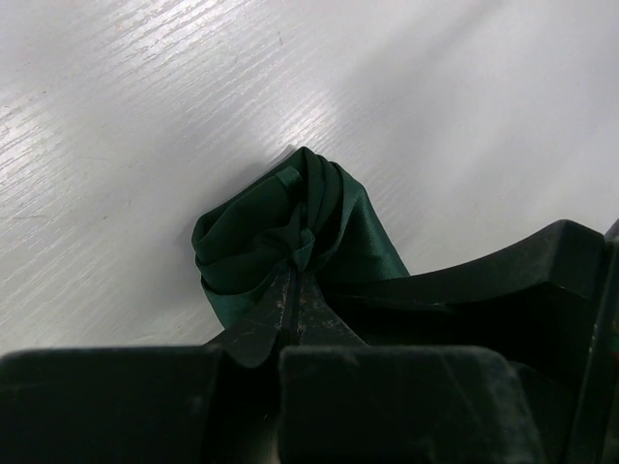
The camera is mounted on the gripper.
The surface at column 268, row 206 has a depth from the camera of 6 inches.
The surface at column 171, row 133 lies at roughly 6 inches from the camera.
The surface at column 211, row 55 has a depth from the camera of 6 inches.
Of the surface at column 116, row 204 and the surface at column 435, row 388, the camera is farther from the surface at column 116, row 204.
Checking the surface at column 593, row 310 against the surface at column 469, row 14, the farther from the camera turns out to be the surface at column 469, row 14.
